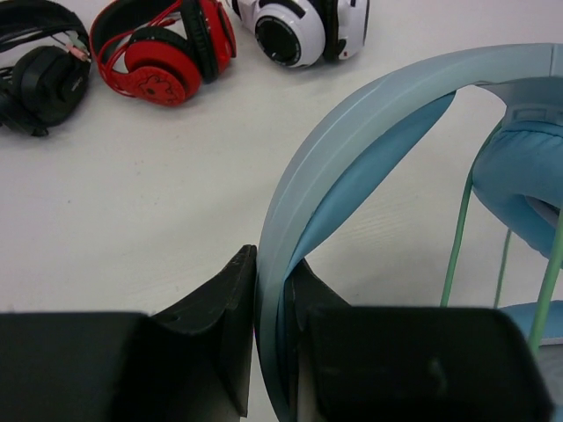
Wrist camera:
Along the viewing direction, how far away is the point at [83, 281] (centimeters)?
36.8 cm
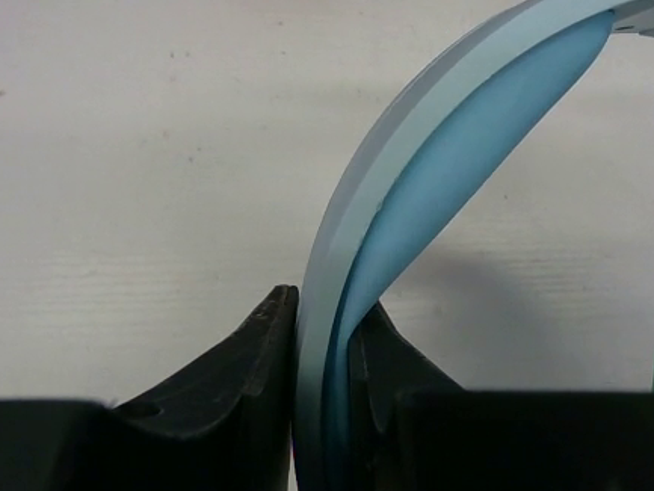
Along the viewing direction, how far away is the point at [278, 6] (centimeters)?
31.8 cm
